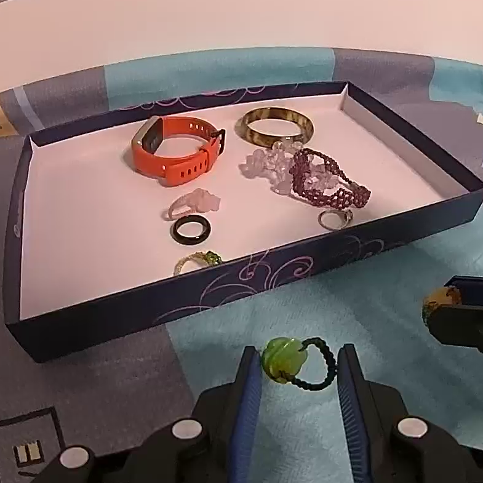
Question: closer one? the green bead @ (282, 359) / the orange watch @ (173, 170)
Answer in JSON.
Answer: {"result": "green bead"}

